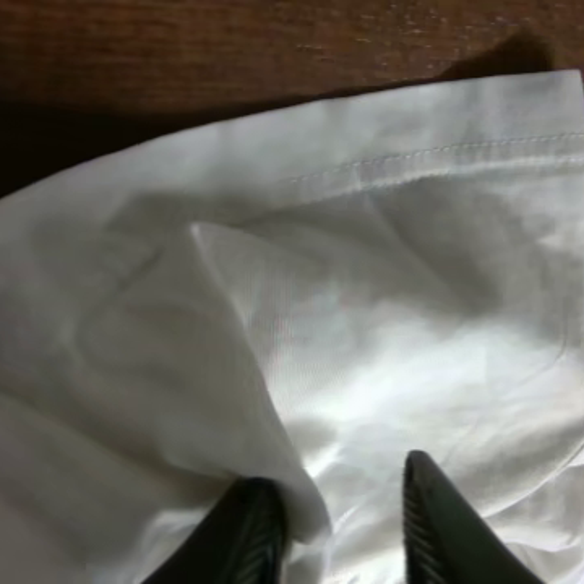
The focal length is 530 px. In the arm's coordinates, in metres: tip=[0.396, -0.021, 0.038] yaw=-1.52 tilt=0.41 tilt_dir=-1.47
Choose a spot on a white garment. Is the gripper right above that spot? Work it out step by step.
White garment: at (330, 284)
Spot straight below the gripper: (304, 412)
Error right in the image: about 0.009 m
Error up in the image: about 0.027 m
Image right, in the arm's axes = (cos(yaw), sin(yaw)) = (cos(-1.52), sin(-1.52)) = (0.051, -0.999)
Image up, in the arm's axes = (-sin(yaw), cos(yaw)) = (0.999, 0.051)
Move = error right * image right + error up * image up = 0.009 * (0.051, -0.999) + 0.027 * (0.999, 0.051) = (0.027, -0.008) m
Goal = tip + move = (0.396, -0.021) + (0.027, -0.008) = (0.423, -0.029) m
Distance to move = sqrt(0.027^2 + (-0.008)^2) = 0.028 m
Lined up (within 0.02 m)? 0.028 >= 0.02, so no
